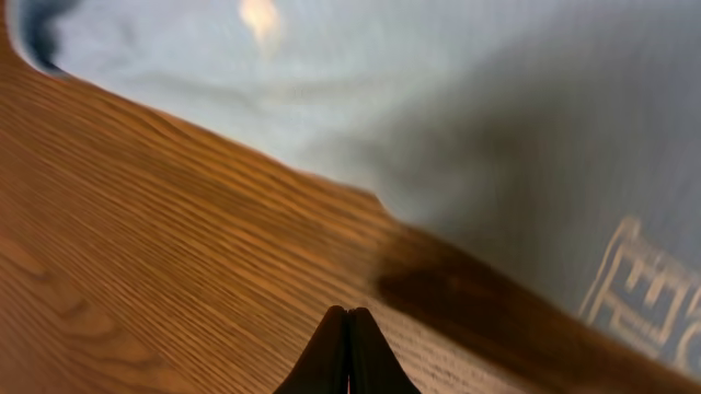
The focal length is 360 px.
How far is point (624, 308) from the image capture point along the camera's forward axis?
0.263 ft

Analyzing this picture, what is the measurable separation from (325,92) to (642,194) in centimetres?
8.4

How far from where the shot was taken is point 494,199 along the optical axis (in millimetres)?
91

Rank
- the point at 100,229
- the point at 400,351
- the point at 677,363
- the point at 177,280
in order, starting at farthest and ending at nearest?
the point at 100,229, the point at 177,280, the point at 400,351, the point at 677,363

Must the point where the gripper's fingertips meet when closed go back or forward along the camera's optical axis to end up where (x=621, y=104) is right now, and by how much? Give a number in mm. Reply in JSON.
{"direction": "back", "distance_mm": 17}

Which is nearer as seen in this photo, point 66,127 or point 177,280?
point 177,280

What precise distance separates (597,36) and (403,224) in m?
0.065

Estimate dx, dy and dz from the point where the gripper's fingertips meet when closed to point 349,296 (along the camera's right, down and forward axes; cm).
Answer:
(0.1, -0.2, 2.0)

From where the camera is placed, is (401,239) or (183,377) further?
(183,377)

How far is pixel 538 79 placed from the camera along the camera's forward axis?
0.279ft

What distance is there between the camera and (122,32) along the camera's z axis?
0.478ft

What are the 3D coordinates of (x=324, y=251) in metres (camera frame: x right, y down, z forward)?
(-0.007, 0.018, 0.118)

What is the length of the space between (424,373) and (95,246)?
0.170 metres

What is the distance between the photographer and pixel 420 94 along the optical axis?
98 mm

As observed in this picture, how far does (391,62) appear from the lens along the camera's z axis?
0.100 m

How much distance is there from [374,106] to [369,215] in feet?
0.106

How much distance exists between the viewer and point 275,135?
12.0 cm

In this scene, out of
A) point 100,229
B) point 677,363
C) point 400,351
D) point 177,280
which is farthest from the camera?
point 100,229

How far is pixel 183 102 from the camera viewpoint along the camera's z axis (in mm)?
138

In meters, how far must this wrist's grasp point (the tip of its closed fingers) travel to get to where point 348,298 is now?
0.021

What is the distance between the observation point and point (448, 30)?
0.093m

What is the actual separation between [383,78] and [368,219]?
0.138ft

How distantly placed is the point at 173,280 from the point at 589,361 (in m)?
0.151

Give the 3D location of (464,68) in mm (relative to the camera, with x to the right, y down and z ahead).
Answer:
(31, -33, 92)

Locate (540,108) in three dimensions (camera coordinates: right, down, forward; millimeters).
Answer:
(47, -21, 85)

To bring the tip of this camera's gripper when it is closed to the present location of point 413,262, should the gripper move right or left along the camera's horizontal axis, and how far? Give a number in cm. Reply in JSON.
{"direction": "right", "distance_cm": 2.0}

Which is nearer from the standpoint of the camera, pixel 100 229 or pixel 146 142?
pixel 146 142
